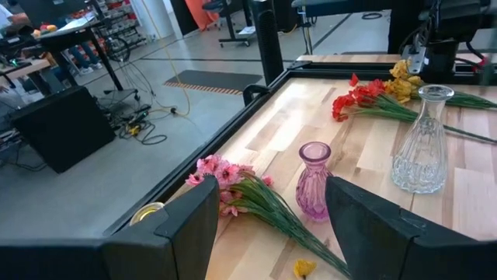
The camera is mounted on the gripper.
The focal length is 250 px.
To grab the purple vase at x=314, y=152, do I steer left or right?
Right.
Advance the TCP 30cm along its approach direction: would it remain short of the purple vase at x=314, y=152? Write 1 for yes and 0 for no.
0
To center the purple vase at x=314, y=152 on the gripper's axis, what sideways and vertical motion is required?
Right: 6.5cm; down: 5.7cm.
